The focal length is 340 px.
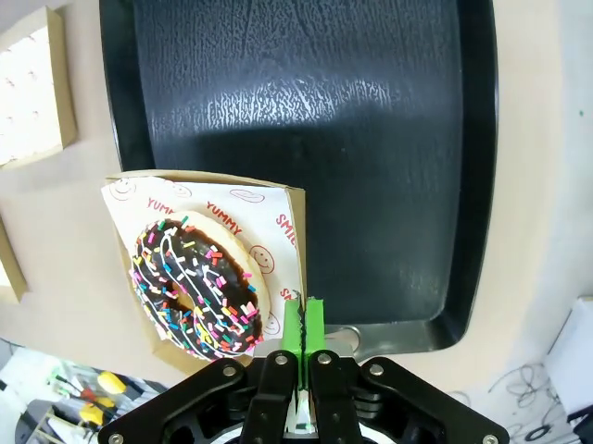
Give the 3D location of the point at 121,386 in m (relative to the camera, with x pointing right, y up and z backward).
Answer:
(-0.406, -0.355, -0.631)

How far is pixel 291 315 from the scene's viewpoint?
0.429 ft

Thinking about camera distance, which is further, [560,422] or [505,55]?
[560,422]

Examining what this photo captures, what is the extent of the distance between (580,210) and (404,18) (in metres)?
1.322

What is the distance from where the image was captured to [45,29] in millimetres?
198

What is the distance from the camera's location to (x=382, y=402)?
93mm

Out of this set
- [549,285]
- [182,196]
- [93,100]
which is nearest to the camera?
[182,196]

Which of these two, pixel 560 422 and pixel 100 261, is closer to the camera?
pixel 100 261

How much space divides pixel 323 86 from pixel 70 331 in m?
0.458

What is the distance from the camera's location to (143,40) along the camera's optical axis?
219 millimetres

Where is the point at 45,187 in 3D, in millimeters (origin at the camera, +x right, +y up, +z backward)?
(-278, 46, -291)

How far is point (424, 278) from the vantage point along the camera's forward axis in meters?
0.282

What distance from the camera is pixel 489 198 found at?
221 mm

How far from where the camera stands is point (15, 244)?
337 millimetres

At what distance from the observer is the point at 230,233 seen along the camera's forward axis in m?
0.144

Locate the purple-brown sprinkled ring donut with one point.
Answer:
(227, 305)

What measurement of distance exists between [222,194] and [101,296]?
30.3 cm

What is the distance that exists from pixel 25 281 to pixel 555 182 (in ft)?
2.109
